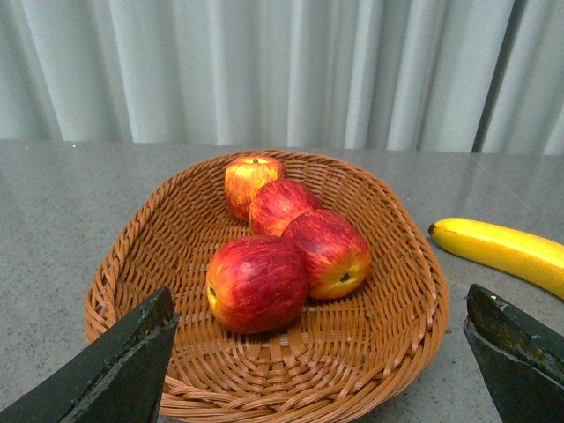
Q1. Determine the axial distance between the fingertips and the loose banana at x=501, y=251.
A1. ~7.6 inches

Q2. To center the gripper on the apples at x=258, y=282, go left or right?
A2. left

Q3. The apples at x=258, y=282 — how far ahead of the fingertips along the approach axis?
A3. ~3.9 inches

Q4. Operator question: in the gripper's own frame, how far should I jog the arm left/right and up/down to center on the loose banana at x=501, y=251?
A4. right by 7.9 inches, down by 4.9 inches

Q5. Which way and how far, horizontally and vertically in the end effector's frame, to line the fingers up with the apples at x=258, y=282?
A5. left by 0.9 inches, down by 3.2 inches

